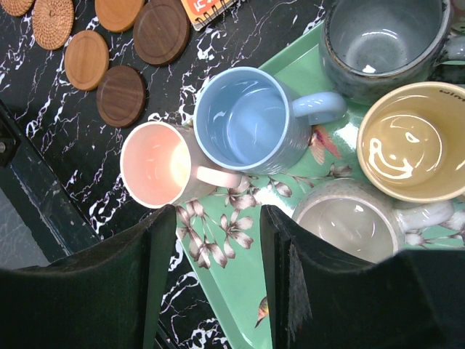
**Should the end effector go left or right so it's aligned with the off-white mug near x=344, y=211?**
Right.

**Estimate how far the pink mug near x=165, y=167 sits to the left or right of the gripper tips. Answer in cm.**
Left by 7 cm.

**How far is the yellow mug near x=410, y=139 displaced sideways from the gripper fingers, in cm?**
Right by 17 cm.

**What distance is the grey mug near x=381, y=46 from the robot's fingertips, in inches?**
10 in.

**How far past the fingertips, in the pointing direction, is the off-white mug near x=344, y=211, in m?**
0.08 m.

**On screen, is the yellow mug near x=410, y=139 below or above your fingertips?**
Above.

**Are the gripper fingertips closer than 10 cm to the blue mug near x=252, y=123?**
No.

